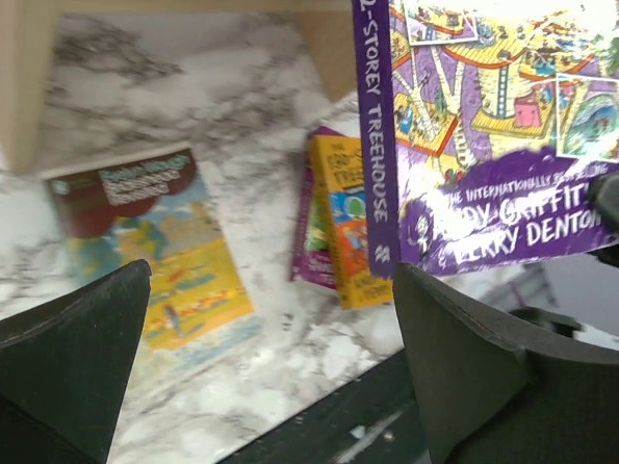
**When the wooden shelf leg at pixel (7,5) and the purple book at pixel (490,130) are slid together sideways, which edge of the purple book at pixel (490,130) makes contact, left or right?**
left

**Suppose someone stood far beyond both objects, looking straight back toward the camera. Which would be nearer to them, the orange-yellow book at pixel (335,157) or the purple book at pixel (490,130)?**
the orange-yellow book

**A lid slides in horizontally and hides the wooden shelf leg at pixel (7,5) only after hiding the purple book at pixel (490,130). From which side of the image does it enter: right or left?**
right

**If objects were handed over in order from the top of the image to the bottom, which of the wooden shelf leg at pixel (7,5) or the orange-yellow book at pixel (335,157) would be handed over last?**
the orange-yellow book

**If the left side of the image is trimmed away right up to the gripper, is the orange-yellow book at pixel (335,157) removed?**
no

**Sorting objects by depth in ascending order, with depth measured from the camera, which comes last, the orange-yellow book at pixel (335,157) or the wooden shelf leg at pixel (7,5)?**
the orange-yellow book

